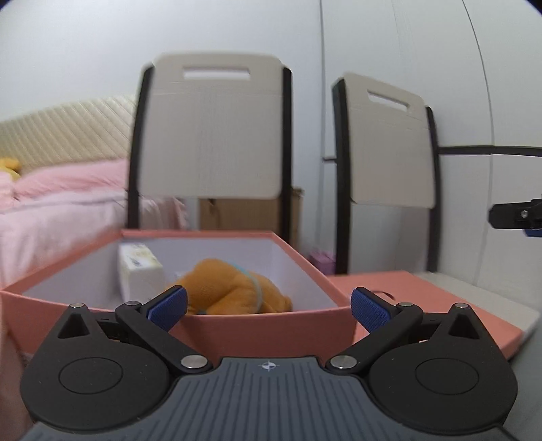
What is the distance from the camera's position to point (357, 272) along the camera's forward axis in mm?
1092

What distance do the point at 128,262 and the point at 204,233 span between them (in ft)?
0.56

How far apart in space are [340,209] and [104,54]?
1.58m

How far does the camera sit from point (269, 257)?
486 mm

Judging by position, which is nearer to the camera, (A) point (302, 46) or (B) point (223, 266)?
(B) point (223, 266)

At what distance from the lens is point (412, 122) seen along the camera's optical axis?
576mm

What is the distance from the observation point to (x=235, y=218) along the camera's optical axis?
939mm

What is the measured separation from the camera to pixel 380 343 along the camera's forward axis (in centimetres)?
6.8

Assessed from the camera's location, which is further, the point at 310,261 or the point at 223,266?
the point at 310,261

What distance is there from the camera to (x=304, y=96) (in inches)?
52.85

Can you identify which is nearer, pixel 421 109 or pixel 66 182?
pixel 421 109

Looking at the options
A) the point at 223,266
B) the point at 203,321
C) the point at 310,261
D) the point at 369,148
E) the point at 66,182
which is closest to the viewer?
the point at 203,321

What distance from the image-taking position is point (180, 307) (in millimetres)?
124

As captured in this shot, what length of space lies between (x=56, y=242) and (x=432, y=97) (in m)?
0.96

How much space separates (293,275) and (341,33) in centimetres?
142.3

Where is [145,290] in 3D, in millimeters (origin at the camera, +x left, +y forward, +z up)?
(169, 314, -86)

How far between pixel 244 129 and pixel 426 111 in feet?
1.80

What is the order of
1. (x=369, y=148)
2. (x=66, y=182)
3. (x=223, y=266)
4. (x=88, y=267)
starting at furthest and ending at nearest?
(x=66, y=182)
(x=369, y=148)
(x=88, y=267)
(x=223, y=266)

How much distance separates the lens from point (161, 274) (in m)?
0.33

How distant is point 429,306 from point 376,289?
10.7 centimetres

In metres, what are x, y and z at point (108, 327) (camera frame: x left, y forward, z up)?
(0.062, 0.079, -0.039)

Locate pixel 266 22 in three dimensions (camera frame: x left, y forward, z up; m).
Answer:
(0.013, 1.204, 1.284)

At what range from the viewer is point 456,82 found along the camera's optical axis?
1.606ft
